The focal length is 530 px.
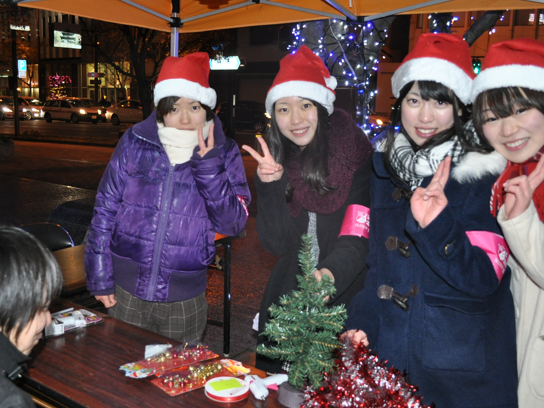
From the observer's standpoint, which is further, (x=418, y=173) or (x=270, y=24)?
(x=270, y=24)

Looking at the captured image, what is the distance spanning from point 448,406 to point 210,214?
4.54 ft

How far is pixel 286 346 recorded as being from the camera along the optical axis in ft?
5.79

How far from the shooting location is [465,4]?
4596mm

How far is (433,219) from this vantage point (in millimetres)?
1810

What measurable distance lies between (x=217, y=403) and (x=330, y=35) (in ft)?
16.1

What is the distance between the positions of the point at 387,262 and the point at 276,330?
1.77 feet

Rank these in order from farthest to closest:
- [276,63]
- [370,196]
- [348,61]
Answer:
[276,63], [348,61], [370,196]

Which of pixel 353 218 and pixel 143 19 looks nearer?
pixel 353 218

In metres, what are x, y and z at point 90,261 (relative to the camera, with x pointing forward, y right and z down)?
(2.70, -0.95, 0.30)

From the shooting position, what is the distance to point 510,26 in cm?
3096

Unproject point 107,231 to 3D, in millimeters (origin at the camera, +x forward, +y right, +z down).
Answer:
(2729, -866, 144)

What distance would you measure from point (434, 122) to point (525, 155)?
323mm

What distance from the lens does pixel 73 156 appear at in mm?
16483

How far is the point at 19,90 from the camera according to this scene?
5401 cm

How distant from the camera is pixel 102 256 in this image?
270cm

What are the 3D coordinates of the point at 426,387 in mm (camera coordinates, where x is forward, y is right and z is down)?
(1891, 537, 642)

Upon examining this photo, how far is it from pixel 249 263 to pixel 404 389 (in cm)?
501

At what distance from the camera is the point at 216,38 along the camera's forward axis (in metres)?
20.3

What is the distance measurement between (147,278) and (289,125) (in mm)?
1050

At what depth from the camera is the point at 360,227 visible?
2280 mm

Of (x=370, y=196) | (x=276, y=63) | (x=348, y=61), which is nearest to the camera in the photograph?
(x=370, y=196)

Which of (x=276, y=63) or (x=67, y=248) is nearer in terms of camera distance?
(x=67, y=248)
